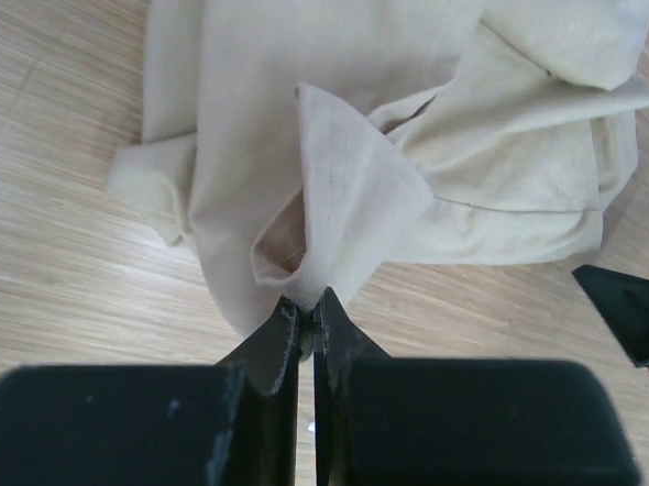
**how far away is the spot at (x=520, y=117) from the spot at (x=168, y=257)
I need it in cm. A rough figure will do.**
26 centimetres

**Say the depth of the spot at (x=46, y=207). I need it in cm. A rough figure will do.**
23 centimetres

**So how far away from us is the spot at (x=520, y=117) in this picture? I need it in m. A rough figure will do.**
0.31 metres

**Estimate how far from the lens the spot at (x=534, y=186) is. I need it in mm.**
331 millimetres

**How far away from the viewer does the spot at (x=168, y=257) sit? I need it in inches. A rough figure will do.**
10 inches

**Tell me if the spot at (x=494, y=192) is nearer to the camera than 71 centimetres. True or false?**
True

